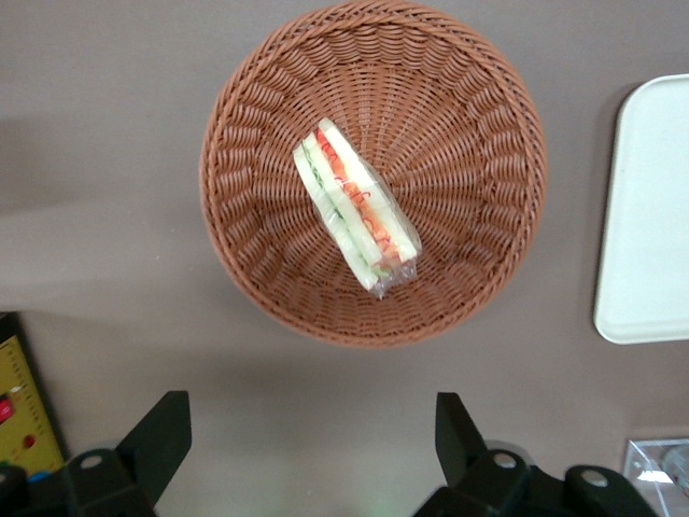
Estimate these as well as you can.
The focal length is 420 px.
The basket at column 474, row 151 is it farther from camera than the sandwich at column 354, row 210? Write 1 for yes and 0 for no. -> 1
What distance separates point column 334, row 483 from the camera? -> Point column 334, row 483 appears at a camera distance of 21.0 inches.
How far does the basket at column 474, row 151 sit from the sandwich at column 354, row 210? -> Taking depth into account, the sandwich at column 354, row 210 and the basket at column 474, row 151 are 5.5 inches apart.
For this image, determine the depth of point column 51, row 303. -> As far as I can tell, point column 51, row 303 is 17.7 inches from the camera.
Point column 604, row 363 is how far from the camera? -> From where the picture was taken, point column 604, row 363 is about 18.4 inches away.
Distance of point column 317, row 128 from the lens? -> The camera is separated from point column 317, row 128 by 14.1 inches.
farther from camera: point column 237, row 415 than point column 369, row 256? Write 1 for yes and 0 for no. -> 1
